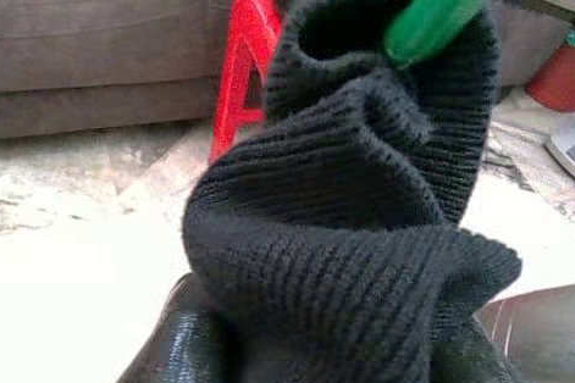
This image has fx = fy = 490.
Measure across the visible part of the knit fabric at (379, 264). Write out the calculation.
Physical size ≈ 4.6 cm
Edges: (193, 270), (518, 260)
Size in the image = √((518 − 193)² + (270 − 260)²) = 325 px
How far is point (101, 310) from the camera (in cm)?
87.2
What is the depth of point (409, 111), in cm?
6.4
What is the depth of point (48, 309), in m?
0.861
